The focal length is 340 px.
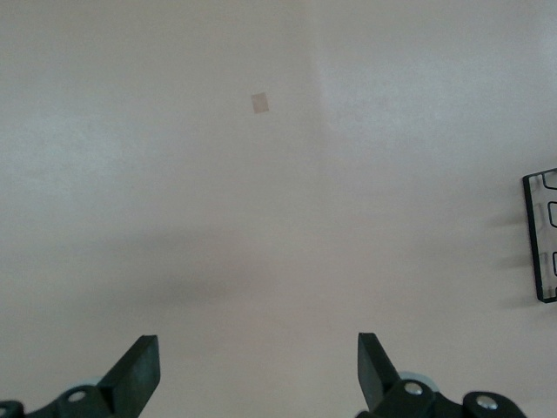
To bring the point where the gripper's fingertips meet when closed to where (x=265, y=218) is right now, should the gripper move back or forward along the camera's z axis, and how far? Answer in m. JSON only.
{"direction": "forward", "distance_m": 0.403}

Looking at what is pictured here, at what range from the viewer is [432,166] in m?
0.555

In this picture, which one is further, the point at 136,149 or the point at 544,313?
the point at 544,313

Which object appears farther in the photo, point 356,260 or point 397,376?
point 356,260

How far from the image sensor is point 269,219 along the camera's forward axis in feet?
1.862

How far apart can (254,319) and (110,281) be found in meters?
0.258

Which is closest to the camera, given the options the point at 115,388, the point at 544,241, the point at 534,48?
the point at 115,388

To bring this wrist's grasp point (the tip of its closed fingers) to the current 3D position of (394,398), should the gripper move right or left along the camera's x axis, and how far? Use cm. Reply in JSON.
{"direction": "right", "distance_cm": 4.4}

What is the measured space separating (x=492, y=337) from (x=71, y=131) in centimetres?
80.3

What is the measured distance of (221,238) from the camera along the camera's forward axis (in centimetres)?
57.2

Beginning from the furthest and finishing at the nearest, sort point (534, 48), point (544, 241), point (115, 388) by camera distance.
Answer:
point (544, 241)
point (534, 48)
point (115, 388)

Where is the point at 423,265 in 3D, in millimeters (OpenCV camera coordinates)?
(244, 90, 578)

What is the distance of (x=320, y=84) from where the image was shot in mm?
537

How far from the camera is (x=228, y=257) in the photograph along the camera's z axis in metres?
0.576

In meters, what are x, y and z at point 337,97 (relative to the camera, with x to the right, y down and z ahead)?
(0.090, -0.185, 0.540)

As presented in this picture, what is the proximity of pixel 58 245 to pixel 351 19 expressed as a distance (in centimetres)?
60.9

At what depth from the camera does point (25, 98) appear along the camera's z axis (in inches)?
21.25

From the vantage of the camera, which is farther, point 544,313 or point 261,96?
point 544,313

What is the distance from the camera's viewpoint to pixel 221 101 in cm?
54.1

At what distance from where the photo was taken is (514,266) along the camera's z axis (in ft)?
1.896

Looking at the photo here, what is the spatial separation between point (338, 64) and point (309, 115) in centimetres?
9.0

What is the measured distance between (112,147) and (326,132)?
1.153ft

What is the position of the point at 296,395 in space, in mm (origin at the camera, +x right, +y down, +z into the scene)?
(28, 334, 613)

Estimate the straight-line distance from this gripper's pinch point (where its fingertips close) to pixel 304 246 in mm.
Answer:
413

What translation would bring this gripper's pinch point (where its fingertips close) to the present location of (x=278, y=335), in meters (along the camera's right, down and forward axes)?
(0.005, 0.155, 0.432)

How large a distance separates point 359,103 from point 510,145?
0.261 meters

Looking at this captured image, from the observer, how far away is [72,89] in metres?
0.538
